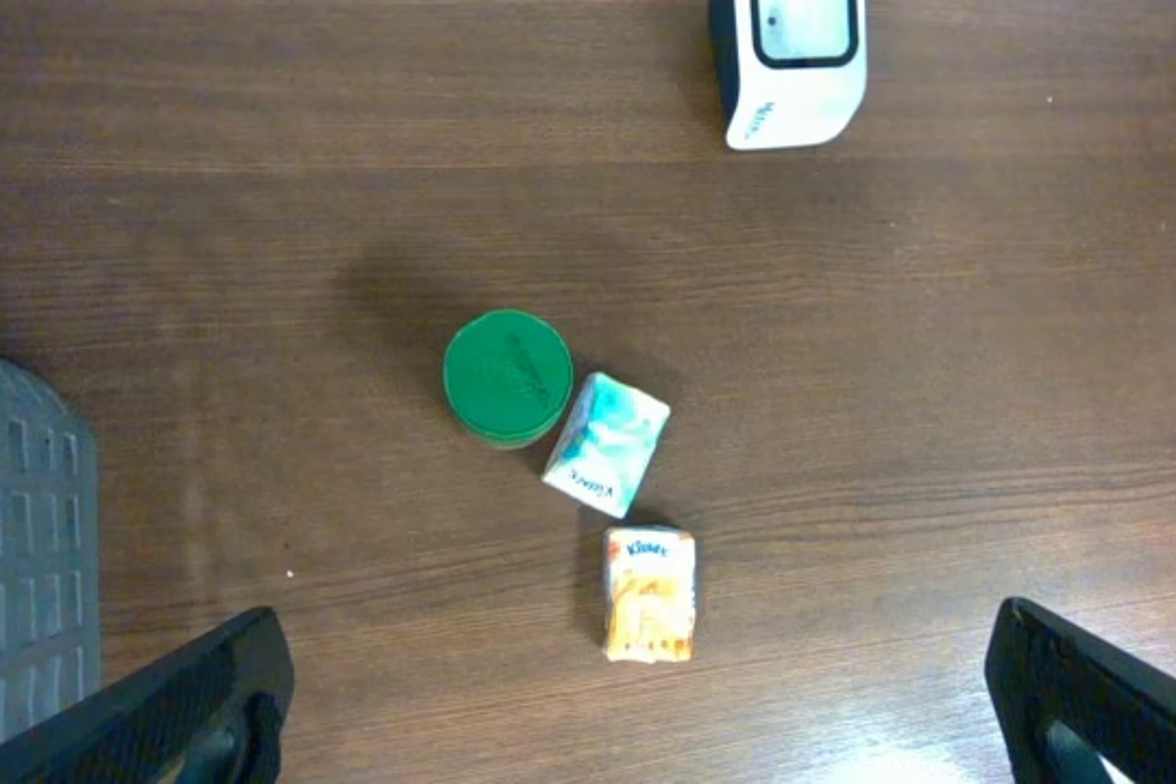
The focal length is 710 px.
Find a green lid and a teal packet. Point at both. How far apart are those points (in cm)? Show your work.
Green lid: at (508, 371), depth ≈ 36.3 cm
Teal packet: at (615, 423), depth ≈ 42.1 cm
Difference in the image plane ≈ 6.0 cm
Depth difference = 42.1 − 36.3 = 5.8 cm
Straight-line distance = √(difference in the image plane² + depth difference²) = √(6.0² + 5.8²) = 8.3 cm
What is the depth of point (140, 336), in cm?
40.4
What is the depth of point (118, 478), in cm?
39.1
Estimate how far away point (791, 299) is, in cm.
49.3
